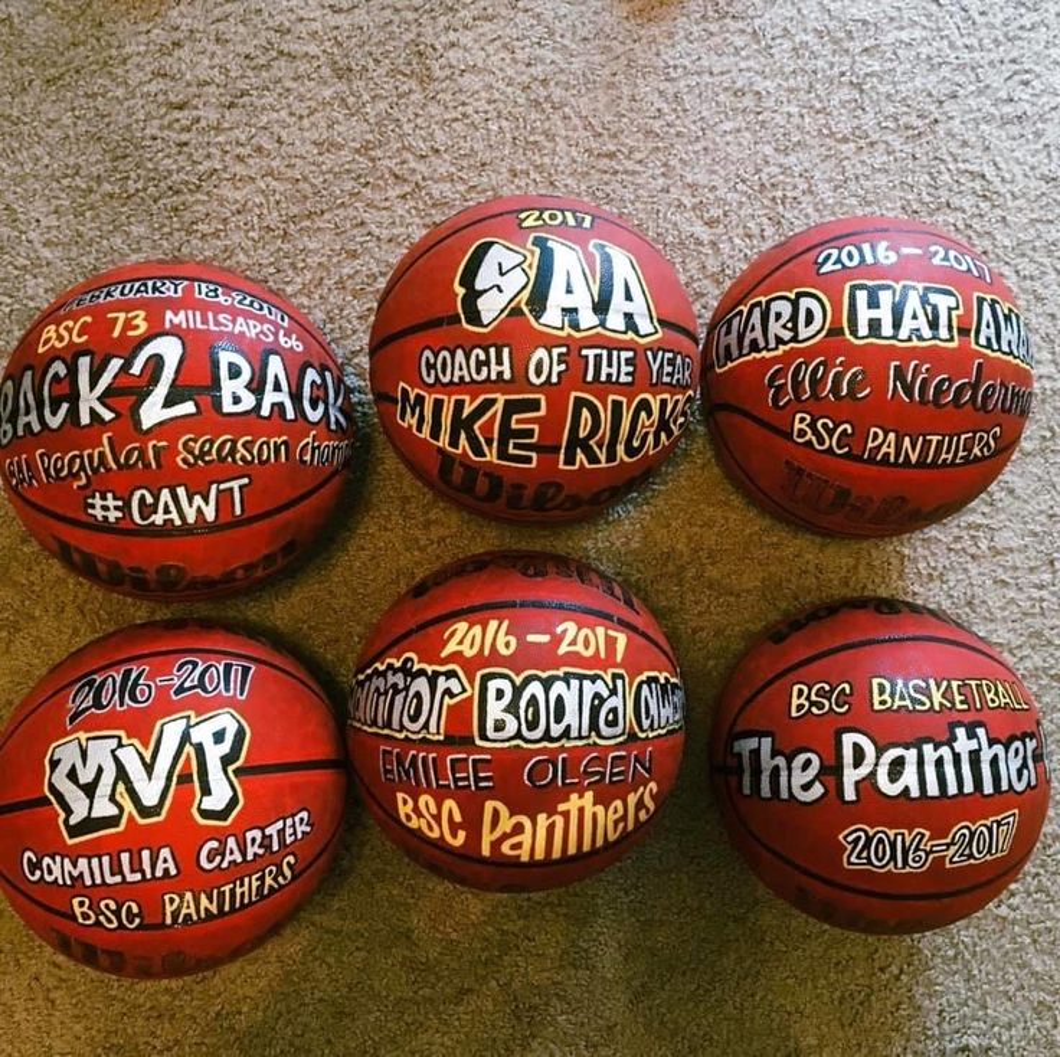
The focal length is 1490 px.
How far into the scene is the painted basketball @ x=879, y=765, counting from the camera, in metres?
0.979
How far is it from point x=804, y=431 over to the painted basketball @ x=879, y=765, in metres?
0.226
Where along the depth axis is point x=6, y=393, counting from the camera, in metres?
1.005
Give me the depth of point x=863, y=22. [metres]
1.221
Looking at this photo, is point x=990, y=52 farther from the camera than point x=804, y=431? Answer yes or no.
yes
